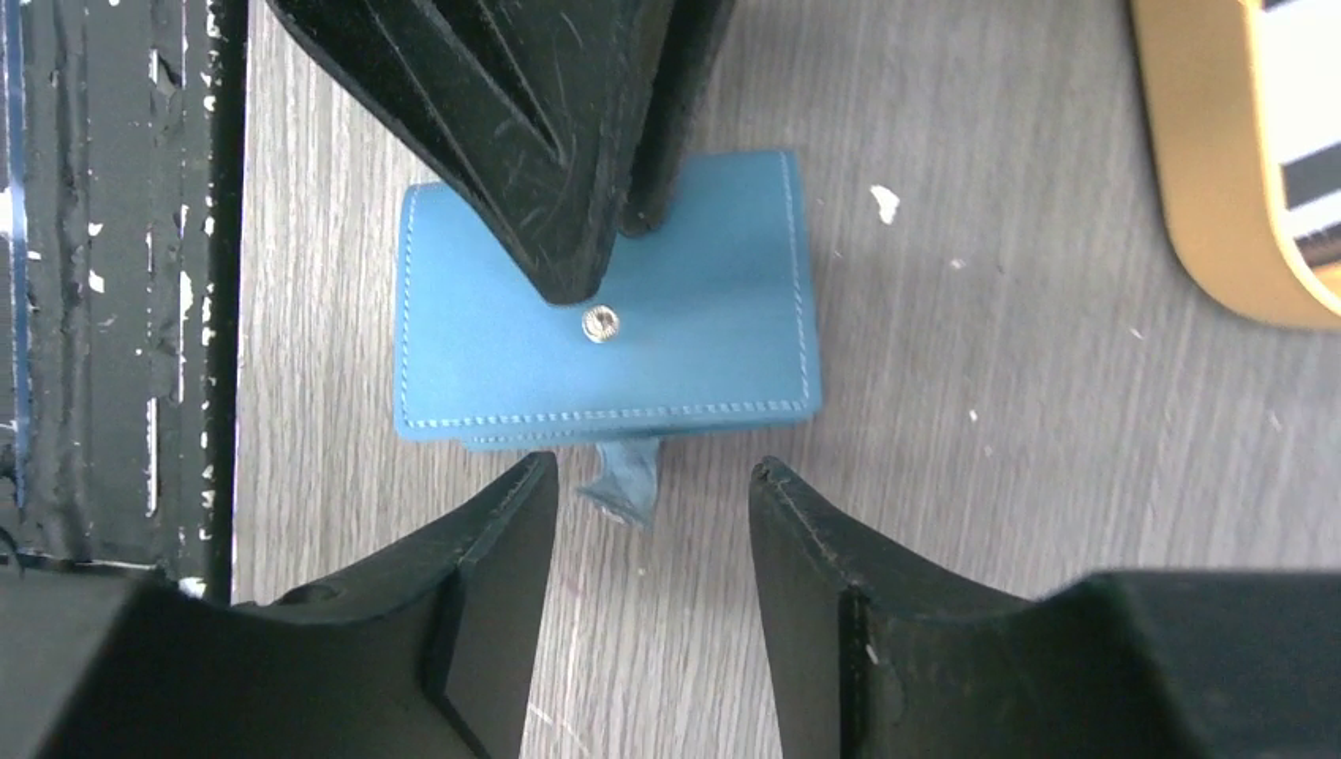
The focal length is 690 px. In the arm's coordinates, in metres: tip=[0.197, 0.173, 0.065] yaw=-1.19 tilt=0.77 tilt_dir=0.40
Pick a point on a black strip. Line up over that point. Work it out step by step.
Black strip: pixel (1305, 169)
Where the gripper would land: (654, 435)
Offset right in the picture ≈ 0.163 m
Offset up in the picture ≈ 0.070 m
Picture right, in the arm's axes = (cos(yaw), sin(yaw)) = (cos(-1.19), sin(-1.19)) = (0.372, -0.928)
Picture up, in the arm's axes = (-sin(yaw), cos(yaw)) = (0.928, 0.372)
Move = offset right × picture right + offset up × picture up = 0.163 × (0.372, -0.928) + 0.070 × (0.928, 0.372) = (0.126, -0.125) m
Goal = tip + move = (0.197, 0.173) + (0.126, -0.125) = (0.323, 0.048) m
Length of the move = √(0.126² + (-0.125)²) = 0.177 m
Already lined up (within 0.02 m)? 0.177 ≥ 0.02, so no
